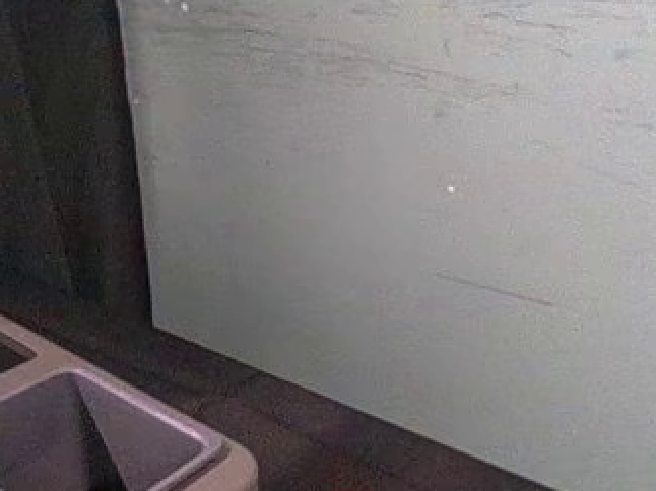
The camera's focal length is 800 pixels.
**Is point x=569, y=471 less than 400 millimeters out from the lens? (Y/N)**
N

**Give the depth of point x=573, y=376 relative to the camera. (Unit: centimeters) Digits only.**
74.6

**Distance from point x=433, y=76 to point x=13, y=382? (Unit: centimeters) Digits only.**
56.1

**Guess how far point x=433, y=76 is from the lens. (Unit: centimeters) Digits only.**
72.0

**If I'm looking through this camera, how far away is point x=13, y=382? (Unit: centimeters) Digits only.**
22.6

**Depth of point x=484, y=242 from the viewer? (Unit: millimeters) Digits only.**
750

